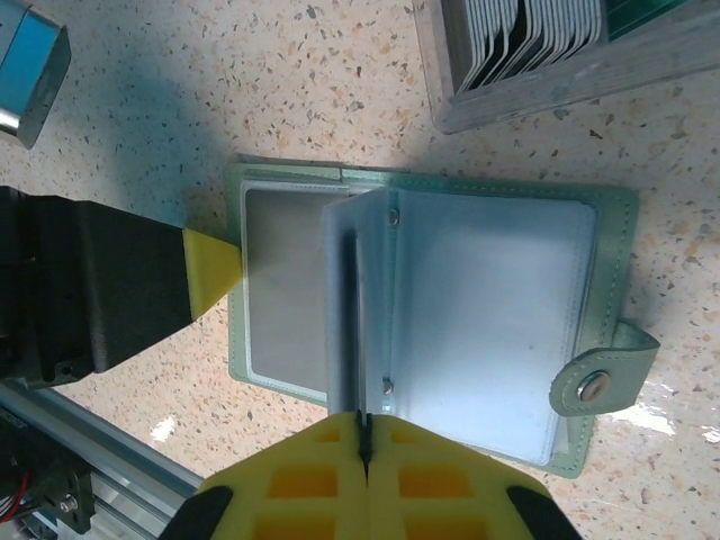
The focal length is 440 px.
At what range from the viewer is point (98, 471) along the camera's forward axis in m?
0.335

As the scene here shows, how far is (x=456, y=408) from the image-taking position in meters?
0.166

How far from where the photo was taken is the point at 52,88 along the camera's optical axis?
0.157m

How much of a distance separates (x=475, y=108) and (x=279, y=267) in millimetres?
104

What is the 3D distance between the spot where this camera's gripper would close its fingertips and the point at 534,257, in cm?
8.2

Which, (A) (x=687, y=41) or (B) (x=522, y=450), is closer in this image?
(A) (x=687, y=41)

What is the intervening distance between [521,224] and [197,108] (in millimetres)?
151

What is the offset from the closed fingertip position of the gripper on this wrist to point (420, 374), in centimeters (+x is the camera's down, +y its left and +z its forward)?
(0.3, -2.1, 7.5)

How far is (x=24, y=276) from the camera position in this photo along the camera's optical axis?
14.0 cm

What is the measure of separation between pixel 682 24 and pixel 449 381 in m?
0.128

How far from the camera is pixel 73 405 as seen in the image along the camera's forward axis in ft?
1.081

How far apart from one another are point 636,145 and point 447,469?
11.2 centimetres

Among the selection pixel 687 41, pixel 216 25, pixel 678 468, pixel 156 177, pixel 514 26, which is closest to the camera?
pixel 514 26

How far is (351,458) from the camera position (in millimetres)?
71

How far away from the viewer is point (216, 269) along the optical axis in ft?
0.591

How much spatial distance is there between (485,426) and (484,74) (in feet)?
0.402

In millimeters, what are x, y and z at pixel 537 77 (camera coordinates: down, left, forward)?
(-61, -54, 135)

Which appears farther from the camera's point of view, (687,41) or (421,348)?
(421,348)

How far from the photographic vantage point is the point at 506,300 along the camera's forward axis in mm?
147

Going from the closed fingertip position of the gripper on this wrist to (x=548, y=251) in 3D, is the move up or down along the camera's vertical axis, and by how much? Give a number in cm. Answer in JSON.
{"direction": "up", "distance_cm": 4.2}

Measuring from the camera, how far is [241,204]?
201 mm

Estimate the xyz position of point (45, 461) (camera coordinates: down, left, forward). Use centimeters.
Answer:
(15.0, 25.4, 35.0)

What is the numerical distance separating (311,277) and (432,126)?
7.9cm

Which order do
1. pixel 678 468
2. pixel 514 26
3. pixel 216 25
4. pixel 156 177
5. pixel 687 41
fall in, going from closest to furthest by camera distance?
pixel 514 26, pixel 687 41, pixel 678 468, pixel 216 25, pixel 156 177

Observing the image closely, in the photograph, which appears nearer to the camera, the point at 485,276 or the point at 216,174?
the point at 485,276

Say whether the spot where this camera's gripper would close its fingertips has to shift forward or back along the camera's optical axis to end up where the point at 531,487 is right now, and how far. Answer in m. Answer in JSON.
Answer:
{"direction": "back", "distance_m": 0.031}

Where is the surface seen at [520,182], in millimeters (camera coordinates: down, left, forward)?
(-30, -52, 144)
